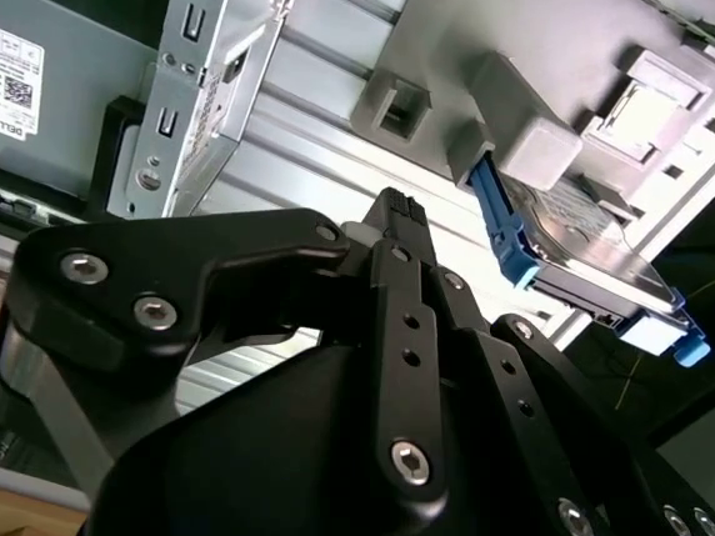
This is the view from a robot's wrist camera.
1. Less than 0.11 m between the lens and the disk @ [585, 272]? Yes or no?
no
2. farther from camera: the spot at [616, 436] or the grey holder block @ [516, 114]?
grey holder block @ [516, 114]
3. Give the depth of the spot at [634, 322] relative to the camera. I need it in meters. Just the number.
0.246
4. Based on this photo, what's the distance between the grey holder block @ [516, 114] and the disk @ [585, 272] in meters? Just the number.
0.084
